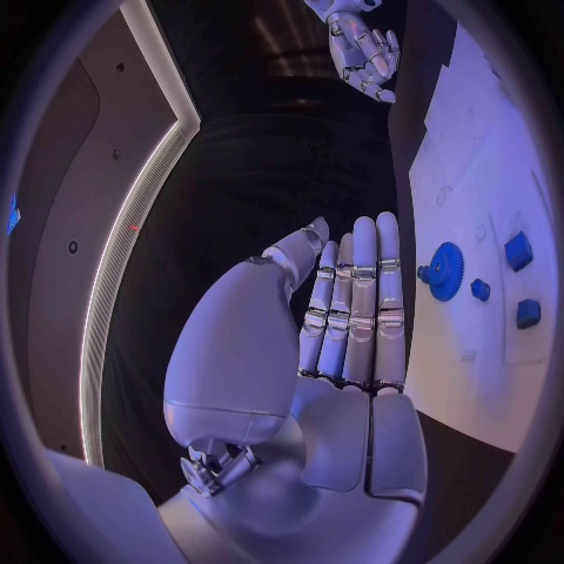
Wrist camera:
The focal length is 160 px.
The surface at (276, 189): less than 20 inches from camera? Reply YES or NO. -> NO.
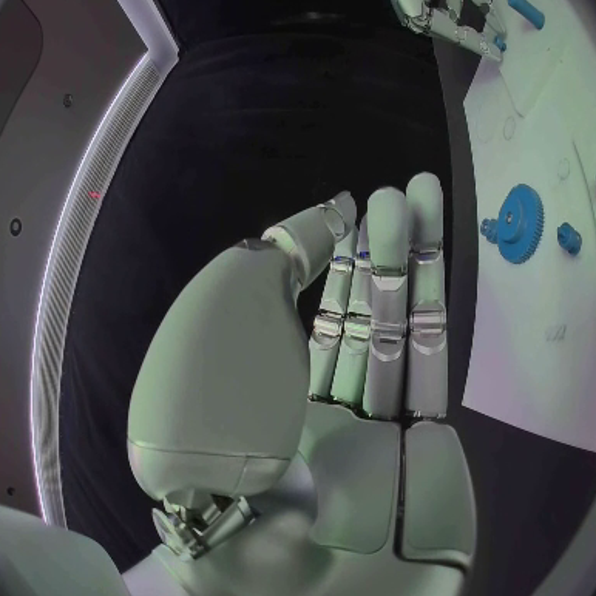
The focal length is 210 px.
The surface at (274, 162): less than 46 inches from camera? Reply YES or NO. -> YES.
